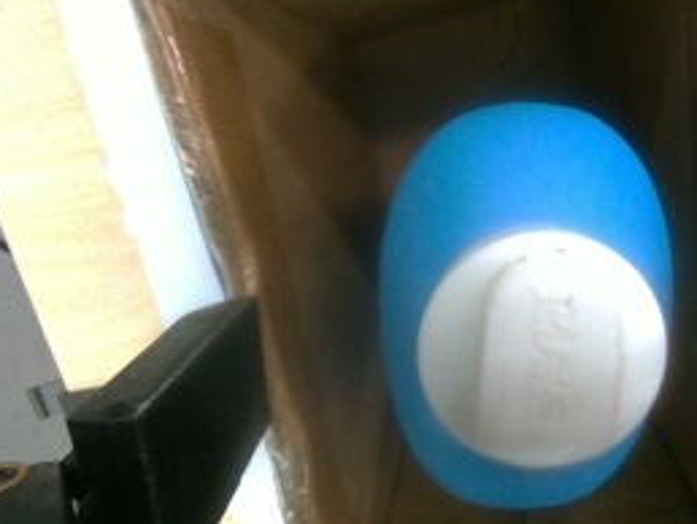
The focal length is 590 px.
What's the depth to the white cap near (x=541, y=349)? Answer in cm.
7.2 cm
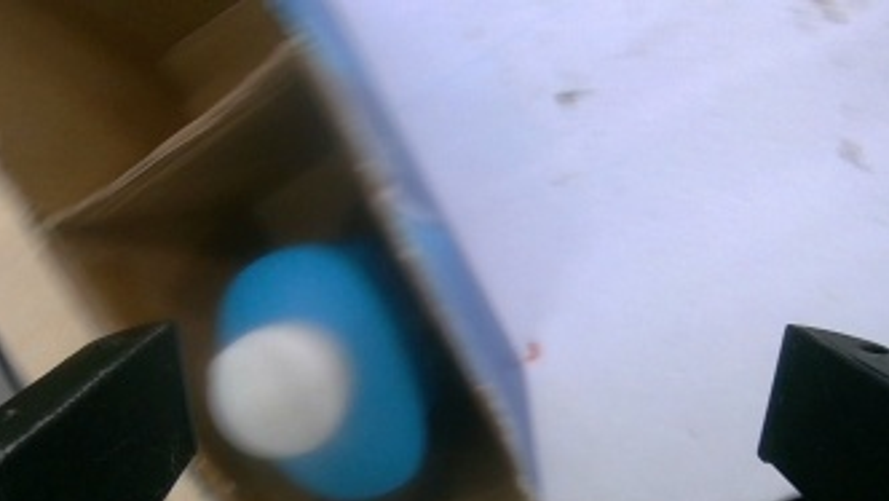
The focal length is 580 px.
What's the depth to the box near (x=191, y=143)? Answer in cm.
16.2 cm
